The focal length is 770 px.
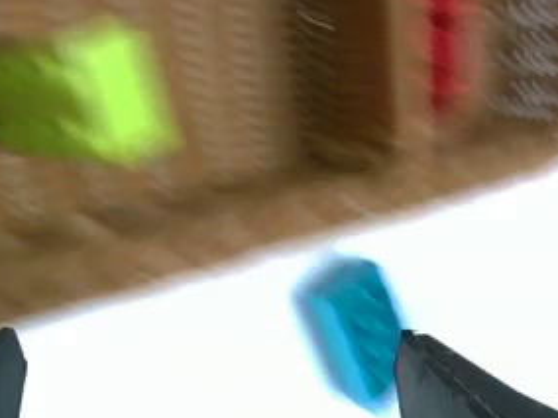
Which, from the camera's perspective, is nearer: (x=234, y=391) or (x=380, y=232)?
(x=234, y=391)

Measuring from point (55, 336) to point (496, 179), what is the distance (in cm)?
18.0

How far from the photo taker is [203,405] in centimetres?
31.2

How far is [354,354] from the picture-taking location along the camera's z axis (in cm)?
33.5

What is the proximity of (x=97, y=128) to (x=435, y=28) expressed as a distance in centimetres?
15.6

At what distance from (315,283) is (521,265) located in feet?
0.487

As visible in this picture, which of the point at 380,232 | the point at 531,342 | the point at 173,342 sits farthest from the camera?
the point at 531,342

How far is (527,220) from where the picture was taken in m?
0.427

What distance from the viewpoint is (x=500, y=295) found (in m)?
0.422

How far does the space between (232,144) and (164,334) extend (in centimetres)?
7.8

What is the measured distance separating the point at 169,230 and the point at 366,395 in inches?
5.90

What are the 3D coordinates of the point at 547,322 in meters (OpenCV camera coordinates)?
(0.156, 0.067, 0.452)

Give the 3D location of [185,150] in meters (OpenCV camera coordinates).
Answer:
(-0.035, -0.021, 0.285)

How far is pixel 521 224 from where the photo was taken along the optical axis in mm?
424

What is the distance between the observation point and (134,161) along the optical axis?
0.892 feet

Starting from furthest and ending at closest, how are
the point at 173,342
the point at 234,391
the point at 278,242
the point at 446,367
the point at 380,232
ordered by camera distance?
1. the point at 380,232
2. the point at 234,391
3. the point at 173,342
4. the point at 278,242
5. the point at 446,367

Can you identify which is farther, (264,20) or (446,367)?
(264,20)

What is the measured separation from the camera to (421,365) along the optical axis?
131 mm

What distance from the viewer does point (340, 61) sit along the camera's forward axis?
0.983ft

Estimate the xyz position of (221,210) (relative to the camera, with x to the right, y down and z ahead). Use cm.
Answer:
(-1.9, 0.1, 25.4)

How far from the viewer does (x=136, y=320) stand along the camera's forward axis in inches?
11.34

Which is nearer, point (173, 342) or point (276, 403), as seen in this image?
point (173, 342)
